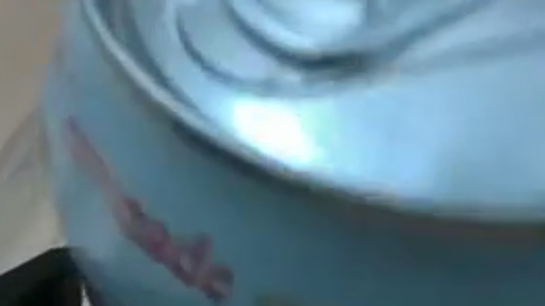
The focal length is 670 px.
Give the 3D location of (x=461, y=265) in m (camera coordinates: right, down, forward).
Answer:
(0.017, 0.010, 0.063)

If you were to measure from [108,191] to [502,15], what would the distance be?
0.166ft

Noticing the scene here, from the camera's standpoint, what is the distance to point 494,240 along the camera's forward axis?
6.2 cm

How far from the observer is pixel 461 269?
0.063m

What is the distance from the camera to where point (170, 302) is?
0.072 m

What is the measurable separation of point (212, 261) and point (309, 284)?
1.0 cm

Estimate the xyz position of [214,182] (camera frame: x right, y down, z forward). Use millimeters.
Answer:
(-6, 3, 65)

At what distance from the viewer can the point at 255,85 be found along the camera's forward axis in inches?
2.92

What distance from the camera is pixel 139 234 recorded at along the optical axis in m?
0.071

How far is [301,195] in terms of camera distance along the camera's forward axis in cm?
6.2

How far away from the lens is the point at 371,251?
63 mm

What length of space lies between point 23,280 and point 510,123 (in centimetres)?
6.5

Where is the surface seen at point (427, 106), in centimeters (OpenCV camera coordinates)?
(1.7, -0.5, 7.4)

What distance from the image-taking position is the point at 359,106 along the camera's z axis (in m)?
0.074

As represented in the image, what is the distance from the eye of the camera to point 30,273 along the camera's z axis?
9.2 cm
